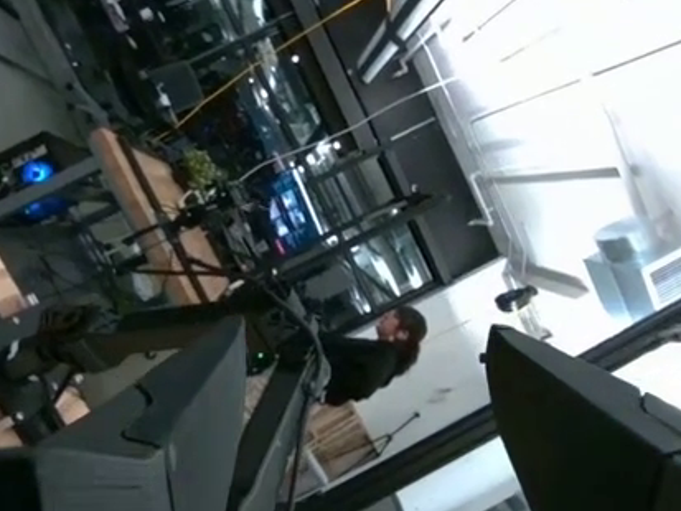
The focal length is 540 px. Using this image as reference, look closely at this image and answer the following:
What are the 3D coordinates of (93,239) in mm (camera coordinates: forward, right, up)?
(3111, -1457, 92)

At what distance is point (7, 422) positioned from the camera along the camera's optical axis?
2.147ft

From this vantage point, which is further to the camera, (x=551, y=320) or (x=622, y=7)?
(x=551, y=320)

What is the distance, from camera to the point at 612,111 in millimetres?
2961

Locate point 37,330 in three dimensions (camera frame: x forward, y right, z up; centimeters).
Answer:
(68.0, -39.3, -9.7)

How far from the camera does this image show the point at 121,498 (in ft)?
0.17

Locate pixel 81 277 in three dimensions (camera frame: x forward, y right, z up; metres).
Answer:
(2.905, -1.426, -0.123)

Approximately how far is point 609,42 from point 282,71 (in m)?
2.96

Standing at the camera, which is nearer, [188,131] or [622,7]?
[622,7]

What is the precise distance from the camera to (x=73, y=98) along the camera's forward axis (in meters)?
4.82

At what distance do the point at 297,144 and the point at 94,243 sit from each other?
7.970 ft

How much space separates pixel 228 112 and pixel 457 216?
2495mm

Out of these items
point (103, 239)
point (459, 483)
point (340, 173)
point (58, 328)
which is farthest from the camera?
point (340, 173)

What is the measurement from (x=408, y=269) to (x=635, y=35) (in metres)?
3.26

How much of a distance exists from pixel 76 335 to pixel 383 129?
485.8cm

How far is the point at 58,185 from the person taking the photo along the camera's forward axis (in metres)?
1.98

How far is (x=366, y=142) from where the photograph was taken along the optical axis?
205.43 inches

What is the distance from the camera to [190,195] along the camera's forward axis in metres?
2.89

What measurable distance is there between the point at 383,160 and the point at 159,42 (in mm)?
2306

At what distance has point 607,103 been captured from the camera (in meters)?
2.96

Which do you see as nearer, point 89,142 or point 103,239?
point 89,142

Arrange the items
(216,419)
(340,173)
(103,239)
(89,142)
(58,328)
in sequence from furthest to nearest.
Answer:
(340,173), (103,239), (89,142), (58,328), (216,419)

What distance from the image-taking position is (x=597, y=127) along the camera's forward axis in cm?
318.5
